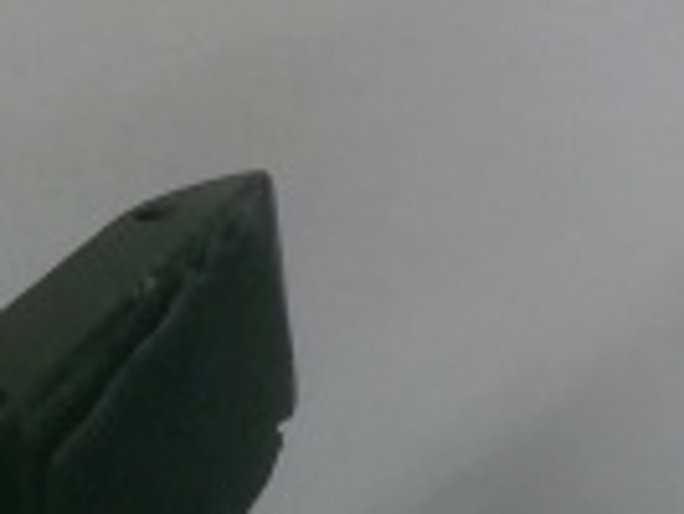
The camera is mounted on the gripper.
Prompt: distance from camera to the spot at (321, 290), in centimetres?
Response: 16.5 cm.

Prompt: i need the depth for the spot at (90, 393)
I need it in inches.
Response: 2.9 in.

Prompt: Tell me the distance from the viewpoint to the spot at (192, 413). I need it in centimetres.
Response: 8.6 cm.

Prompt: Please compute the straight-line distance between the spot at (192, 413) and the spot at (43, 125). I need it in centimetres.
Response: 10.7 cm.

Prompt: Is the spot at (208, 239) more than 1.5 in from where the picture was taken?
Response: Yes.

